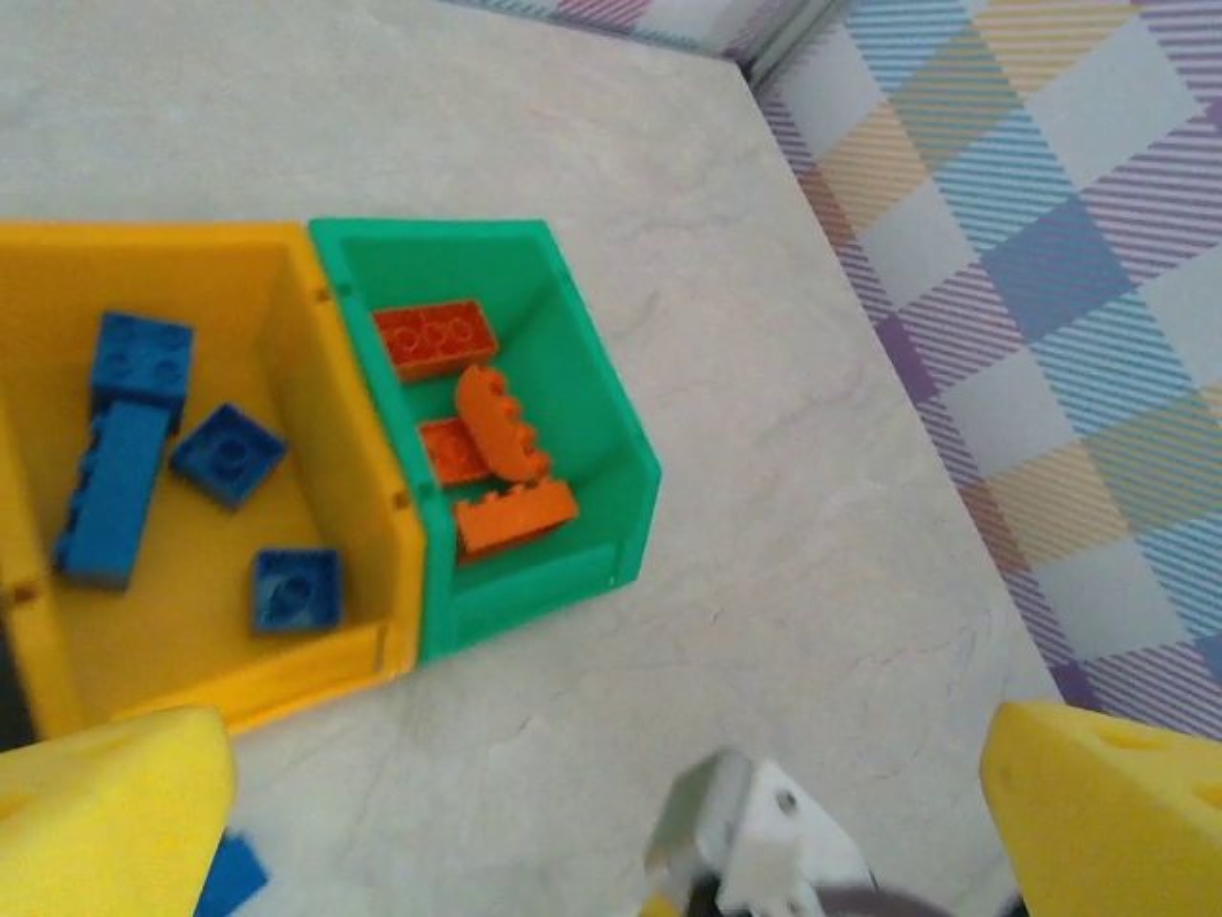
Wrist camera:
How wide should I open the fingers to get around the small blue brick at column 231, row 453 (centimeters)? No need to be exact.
3 centimetres
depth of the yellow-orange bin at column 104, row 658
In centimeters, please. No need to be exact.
27 centimetres
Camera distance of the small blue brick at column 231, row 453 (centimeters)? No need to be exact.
31 centimetres
